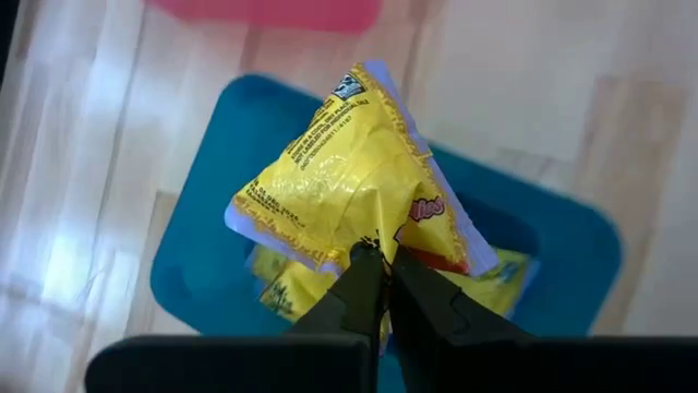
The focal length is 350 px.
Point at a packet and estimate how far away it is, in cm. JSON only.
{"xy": [352, 187], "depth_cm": 9.4}
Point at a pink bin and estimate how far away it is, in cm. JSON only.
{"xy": [347, 20], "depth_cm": 22.8}
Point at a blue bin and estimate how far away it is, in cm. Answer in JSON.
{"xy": [529, 219], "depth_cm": 18.2}
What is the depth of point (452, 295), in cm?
7.2
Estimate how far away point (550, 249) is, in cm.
17.8
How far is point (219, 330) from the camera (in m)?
0.176
